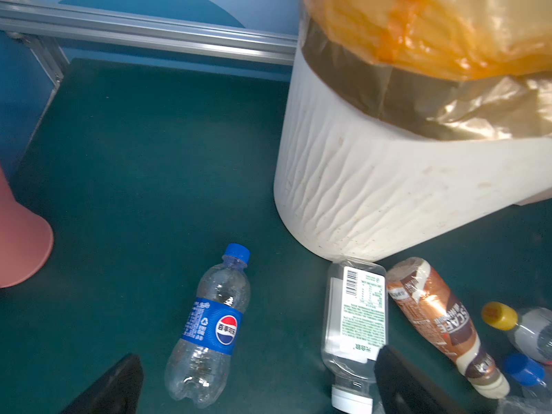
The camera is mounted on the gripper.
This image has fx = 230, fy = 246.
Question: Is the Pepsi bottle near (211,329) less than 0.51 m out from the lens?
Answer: yes

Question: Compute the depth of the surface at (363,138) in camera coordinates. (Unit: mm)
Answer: 168 mm

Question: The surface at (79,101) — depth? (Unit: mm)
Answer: 376 mm

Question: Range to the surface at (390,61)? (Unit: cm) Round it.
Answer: 12 cm

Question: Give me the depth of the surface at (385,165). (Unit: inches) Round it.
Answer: 7 in

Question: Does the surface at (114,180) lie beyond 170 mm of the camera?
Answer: yes

